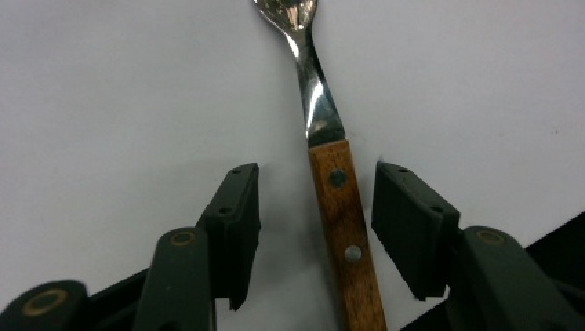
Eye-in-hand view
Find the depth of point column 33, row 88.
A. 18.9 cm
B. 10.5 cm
B
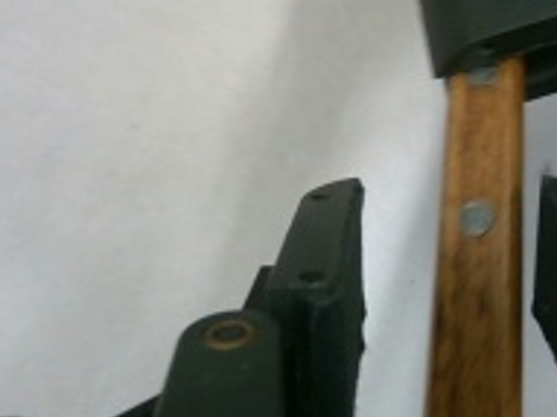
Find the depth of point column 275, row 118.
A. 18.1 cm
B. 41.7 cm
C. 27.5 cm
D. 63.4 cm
A
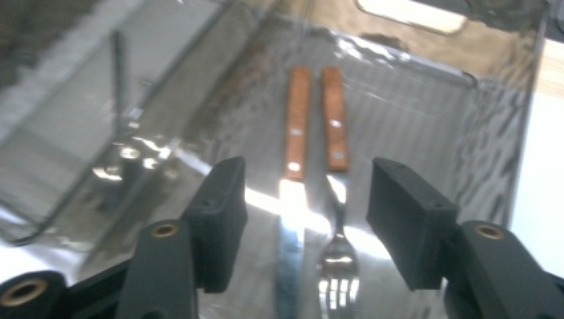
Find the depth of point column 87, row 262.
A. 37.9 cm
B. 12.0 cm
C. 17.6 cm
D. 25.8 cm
B
